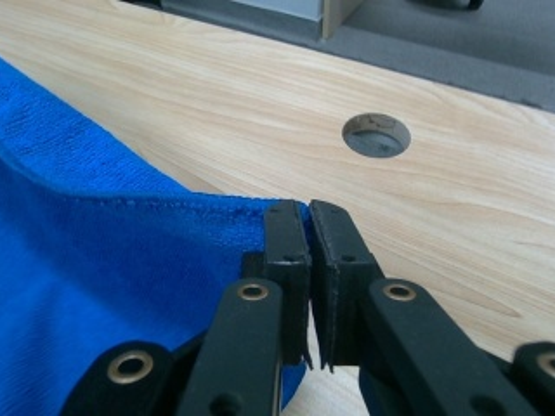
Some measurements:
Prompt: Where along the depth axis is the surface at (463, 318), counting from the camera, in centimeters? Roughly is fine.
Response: 20 centimeters.

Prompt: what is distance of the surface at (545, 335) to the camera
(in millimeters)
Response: 190 millimeters.

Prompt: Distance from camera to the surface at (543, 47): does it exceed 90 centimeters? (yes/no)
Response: Yes.

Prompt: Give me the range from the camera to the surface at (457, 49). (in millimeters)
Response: 1397 millimeters.

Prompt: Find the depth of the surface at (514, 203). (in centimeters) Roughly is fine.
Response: 24 centimeters.

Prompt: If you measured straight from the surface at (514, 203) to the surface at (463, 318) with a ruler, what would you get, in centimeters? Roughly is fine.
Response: 9 centimeters.

